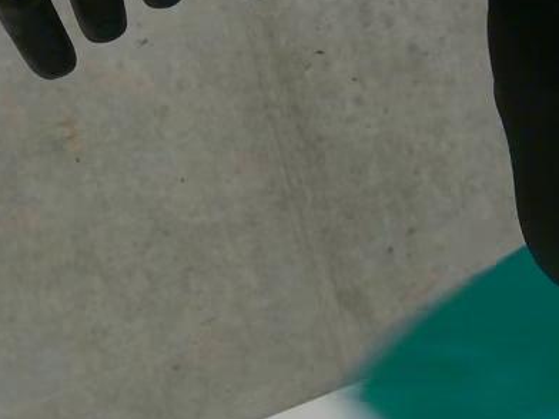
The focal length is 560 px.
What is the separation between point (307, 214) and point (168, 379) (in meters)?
0.266

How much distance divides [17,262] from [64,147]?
143 mm

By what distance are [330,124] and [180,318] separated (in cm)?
30.7

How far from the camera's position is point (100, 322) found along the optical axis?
0.660 m

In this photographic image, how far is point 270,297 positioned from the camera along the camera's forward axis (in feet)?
2.327

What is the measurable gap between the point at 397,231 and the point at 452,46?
0.263 metres

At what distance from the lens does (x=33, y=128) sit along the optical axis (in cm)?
63.2

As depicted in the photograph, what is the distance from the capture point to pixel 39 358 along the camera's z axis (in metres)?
0.645

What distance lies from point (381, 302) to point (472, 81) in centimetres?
32.6

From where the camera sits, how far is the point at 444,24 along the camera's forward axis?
75.2cm

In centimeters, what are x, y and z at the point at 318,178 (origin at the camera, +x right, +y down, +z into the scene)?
(5.0, -3.9, 71.8)

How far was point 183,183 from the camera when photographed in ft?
2.219

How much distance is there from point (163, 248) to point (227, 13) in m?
0.298

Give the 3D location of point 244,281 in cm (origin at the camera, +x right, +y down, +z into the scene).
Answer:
(-4.4, 9.0, 70.0)

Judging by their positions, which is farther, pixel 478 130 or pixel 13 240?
pixel 478 130

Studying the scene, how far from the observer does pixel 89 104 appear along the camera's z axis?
64.6 centimetres

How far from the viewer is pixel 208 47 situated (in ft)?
2.222

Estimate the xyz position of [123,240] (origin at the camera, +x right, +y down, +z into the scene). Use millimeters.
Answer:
(-186, 36, 662)

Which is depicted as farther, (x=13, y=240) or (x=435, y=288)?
(x=435, y=288)

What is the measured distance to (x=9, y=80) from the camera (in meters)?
0.623
